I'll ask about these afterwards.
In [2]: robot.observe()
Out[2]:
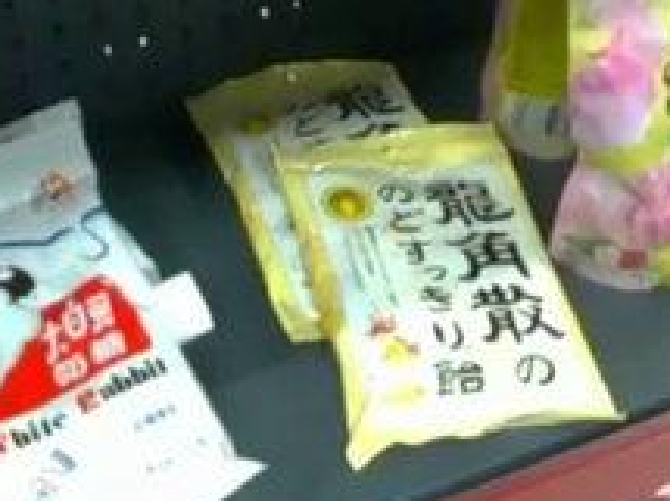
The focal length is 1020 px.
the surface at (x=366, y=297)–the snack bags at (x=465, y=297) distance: 5.0 cm
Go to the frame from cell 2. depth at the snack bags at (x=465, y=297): 51.5 cm
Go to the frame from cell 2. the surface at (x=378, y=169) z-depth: 57.1 cm
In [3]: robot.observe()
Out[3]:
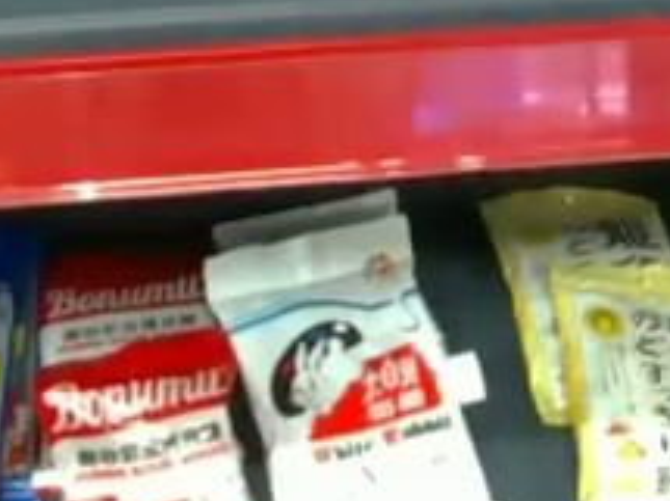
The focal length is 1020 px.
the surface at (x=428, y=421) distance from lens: 63.5 cm
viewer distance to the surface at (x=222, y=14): 27.1 cm
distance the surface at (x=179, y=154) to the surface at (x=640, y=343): 49.1 cm
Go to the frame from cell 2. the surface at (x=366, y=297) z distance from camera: 50.7 cm
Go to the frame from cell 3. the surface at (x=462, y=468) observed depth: 63.2 cm
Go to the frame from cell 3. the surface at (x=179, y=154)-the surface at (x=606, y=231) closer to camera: the surface at (x=179, y=154)
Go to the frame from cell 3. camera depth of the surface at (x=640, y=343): 69.4 cm
